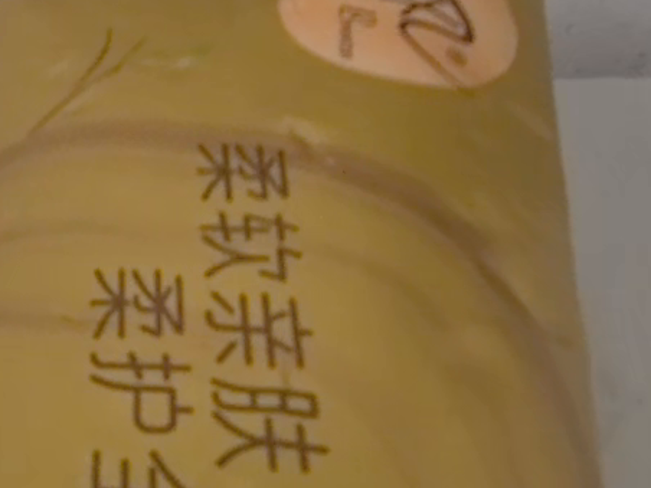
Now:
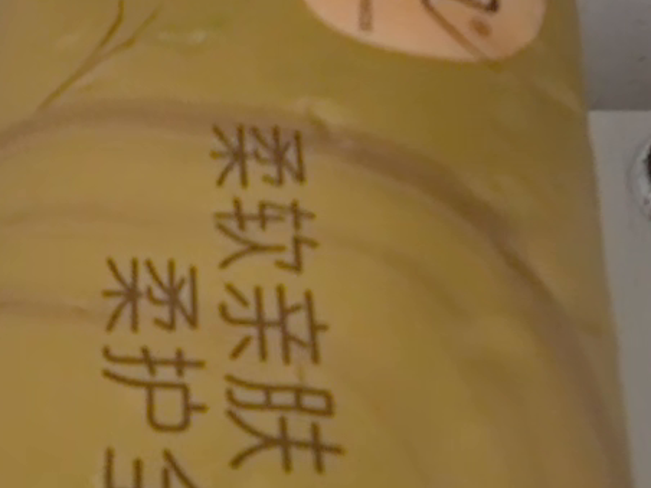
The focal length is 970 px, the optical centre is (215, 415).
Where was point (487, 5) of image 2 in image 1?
moved
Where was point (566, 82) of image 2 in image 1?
moved
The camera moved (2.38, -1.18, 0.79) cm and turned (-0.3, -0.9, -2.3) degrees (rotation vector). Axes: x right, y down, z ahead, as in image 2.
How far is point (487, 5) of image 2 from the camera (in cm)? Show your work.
Same point in image 1: it moved, so can't triangulate
Depth by eye ≈ 10.7 cm
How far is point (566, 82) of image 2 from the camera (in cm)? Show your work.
Same point in image 1: it moved, so can't triangulate
Depth by eye ≈ 10.7 cm
